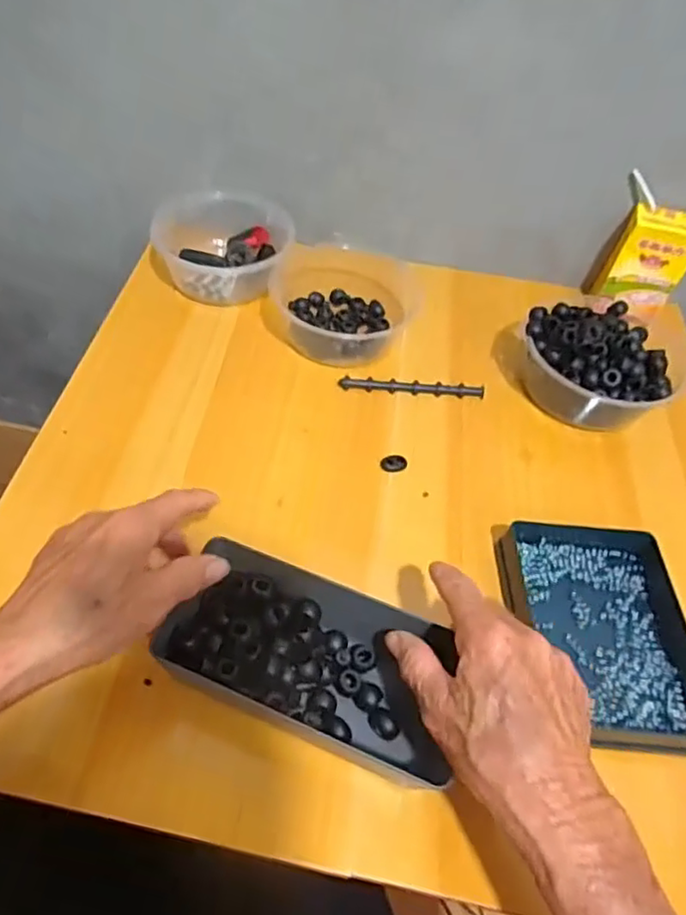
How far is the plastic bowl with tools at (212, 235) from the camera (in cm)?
64.4
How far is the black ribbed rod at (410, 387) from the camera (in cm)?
57.4
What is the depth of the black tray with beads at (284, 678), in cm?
39.1
